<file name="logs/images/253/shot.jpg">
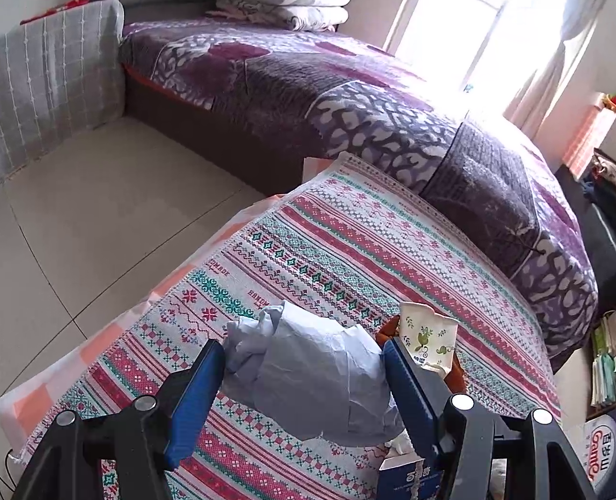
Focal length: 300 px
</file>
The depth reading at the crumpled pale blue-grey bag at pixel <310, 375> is 10 centimeters.
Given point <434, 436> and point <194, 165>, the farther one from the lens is point <194, 165>.
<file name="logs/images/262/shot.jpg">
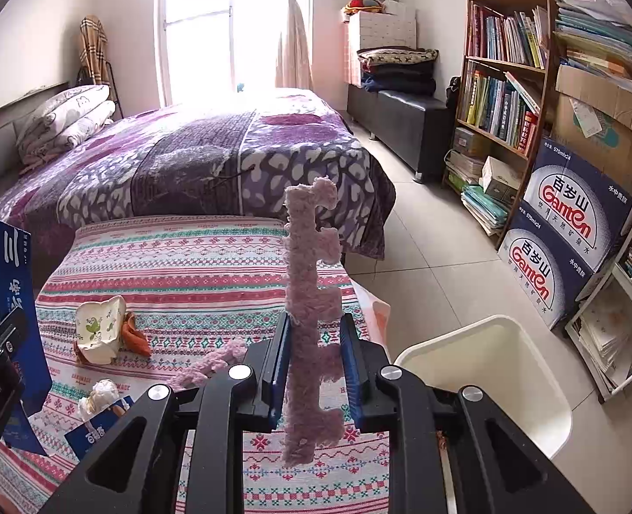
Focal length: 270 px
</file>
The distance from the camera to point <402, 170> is 134 centimeters.
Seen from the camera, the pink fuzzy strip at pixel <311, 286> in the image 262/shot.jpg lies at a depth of 12 centimeters.
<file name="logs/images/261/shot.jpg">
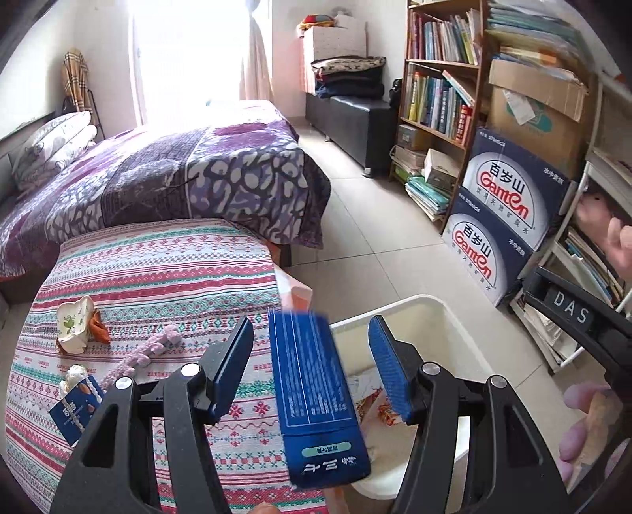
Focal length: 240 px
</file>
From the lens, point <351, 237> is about 86 centimeters away.
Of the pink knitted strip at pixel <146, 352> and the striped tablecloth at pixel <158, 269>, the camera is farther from the striped tablecloth.
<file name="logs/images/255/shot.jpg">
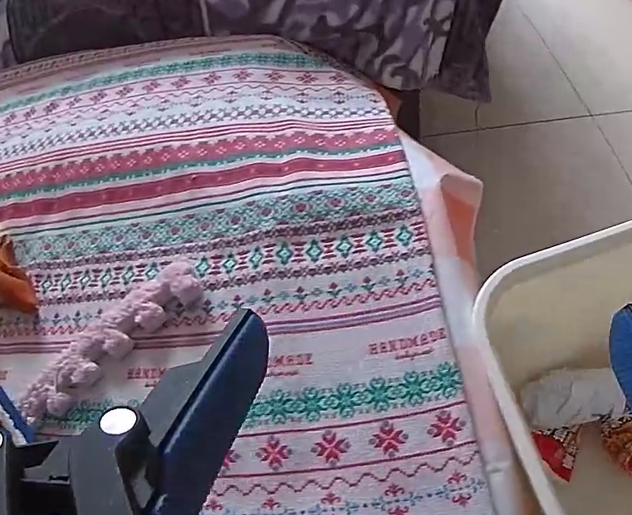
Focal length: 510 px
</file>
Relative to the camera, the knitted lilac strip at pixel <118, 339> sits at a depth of 29 centimeters.
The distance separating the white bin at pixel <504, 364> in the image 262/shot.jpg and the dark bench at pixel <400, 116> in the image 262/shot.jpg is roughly 128 centimeters.
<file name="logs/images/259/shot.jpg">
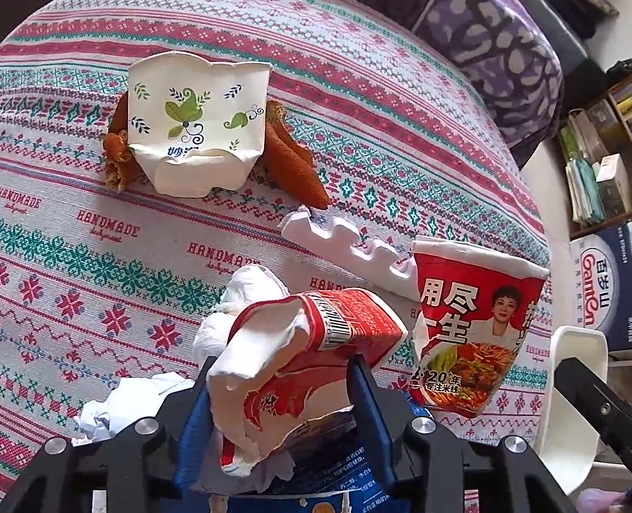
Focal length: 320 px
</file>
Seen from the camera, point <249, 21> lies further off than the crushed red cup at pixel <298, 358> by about 12 centimeters.
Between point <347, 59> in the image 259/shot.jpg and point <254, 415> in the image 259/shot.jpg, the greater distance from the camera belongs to point <347, 59> in the image 259/shot.jpg.
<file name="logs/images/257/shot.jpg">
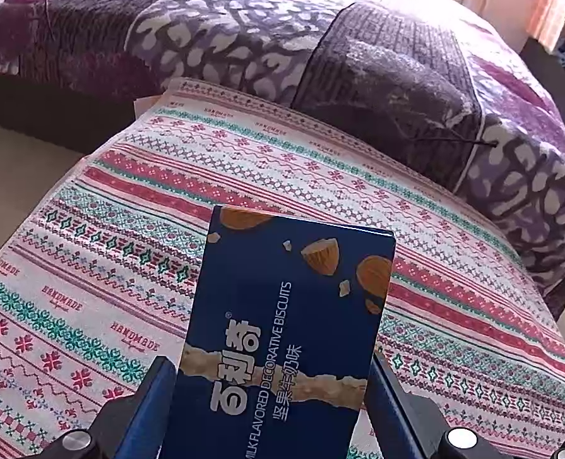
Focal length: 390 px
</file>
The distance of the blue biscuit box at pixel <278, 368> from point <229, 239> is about 4 centimeters.
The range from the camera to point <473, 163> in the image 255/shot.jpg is 67 centimeters.
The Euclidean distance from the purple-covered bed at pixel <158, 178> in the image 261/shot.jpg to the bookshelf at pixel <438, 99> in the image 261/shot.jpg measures 104 centimeters.
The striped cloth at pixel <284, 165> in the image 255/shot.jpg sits 35 centimeters from the camera.
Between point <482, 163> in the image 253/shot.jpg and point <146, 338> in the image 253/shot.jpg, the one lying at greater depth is point <482, 163> in the image 253/shot.jpg.
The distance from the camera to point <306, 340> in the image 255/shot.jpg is 28 centimeters.
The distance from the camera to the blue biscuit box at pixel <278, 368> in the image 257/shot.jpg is 10 centimeters.
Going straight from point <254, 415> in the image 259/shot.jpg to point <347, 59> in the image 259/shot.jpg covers 27 centimeters.
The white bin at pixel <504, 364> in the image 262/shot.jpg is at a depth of 31 centimeters.
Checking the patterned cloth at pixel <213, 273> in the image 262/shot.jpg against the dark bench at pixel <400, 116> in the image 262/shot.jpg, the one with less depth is the patterned cloth.
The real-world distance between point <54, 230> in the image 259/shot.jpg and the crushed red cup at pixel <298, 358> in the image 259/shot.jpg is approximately 15 centimeters.
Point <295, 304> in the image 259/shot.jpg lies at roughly 10 centimeters from the camera.
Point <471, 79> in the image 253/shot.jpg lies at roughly 191 centimeters from the camera.
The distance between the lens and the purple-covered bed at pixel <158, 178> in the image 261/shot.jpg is 47 centimeters.
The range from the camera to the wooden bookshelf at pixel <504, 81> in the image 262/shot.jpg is 65 centimeters.
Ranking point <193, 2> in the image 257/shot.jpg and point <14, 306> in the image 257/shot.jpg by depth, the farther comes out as point <193, 2> in the image 257/shot.jpg.
